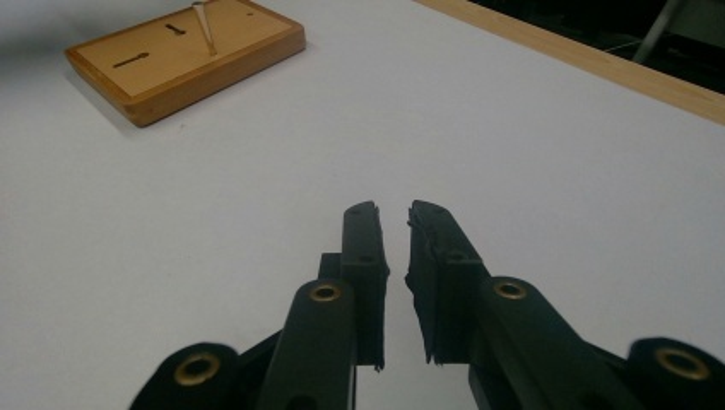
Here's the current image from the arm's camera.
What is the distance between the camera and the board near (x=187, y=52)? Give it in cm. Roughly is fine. Approximately 30 centimetres.
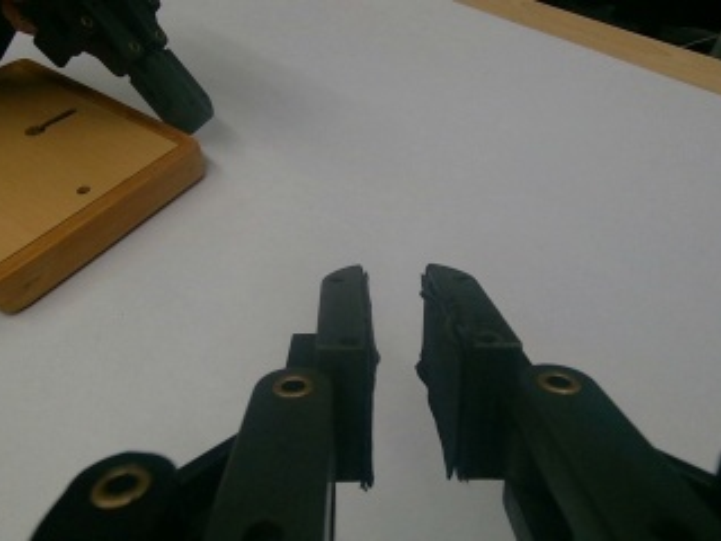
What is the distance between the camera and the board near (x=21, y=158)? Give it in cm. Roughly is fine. Approximately 24 centimetres.
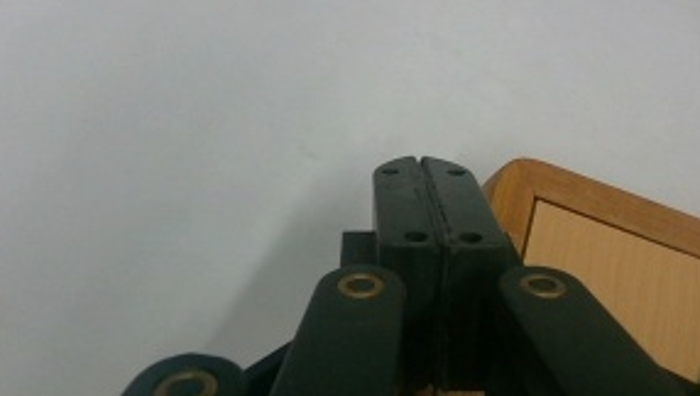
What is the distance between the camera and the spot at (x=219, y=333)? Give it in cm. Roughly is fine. Approximately 11 centimetres.
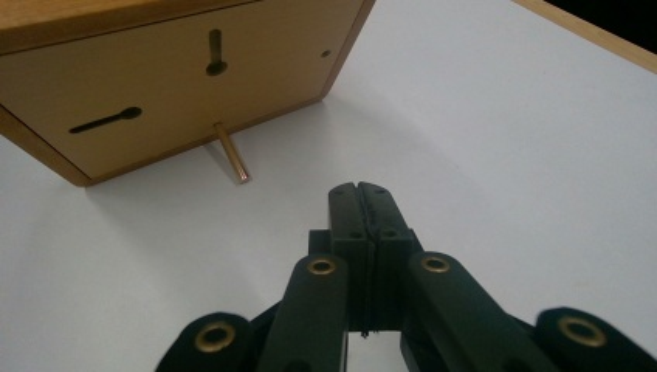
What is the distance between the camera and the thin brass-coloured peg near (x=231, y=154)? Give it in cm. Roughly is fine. Approximately 20 centimetres.
